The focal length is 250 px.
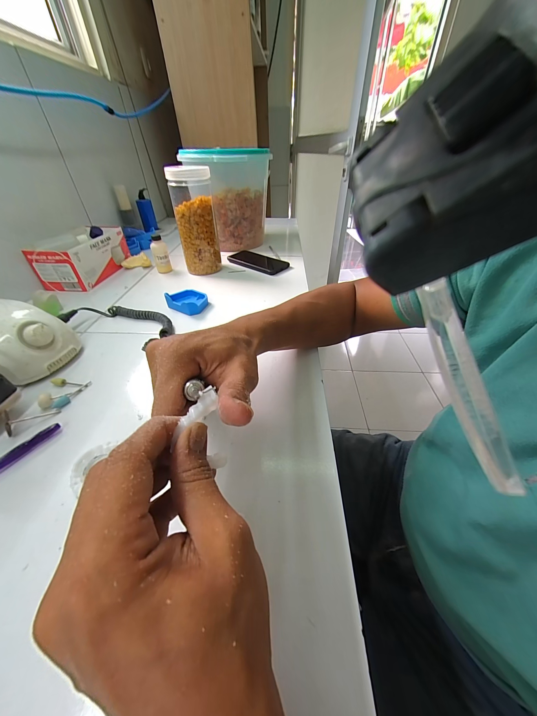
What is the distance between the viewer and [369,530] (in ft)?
1.33

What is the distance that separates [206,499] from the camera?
0.13 meters

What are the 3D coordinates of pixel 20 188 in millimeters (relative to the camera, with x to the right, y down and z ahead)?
(-612, -418, 611)

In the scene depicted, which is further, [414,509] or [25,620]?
[414,509]

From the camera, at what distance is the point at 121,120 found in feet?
2.39

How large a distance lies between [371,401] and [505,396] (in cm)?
116.5

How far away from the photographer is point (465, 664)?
0.902ft

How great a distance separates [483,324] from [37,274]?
783 mm

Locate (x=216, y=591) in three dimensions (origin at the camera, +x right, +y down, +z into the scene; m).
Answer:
(-0.021, 0.095, 0.102)

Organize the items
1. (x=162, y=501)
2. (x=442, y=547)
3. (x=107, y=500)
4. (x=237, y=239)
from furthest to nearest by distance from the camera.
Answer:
(x=237, y=239) > (x=442, y=547) > (x=162, y=501) > (x=107, y=500)

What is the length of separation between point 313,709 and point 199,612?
0.13 meters

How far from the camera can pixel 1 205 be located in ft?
2.13

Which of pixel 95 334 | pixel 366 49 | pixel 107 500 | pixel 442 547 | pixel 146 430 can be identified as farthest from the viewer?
pixel 366 49

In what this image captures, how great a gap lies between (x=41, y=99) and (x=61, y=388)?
627 mm

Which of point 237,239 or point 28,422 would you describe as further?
point 237,239

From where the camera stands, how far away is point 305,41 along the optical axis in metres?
1.48

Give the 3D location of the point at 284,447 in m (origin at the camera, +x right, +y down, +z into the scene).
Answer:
(0.017, 0.096, 0.266)

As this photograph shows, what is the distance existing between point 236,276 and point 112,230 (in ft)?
1.11

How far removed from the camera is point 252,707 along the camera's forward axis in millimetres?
93

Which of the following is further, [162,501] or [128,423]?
[128,423]

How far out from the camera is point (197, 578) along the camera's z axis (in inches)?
4.04

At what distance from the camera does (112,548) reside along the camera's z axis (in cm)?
9.4

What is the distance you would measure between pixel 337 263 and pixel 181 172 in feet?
3.57
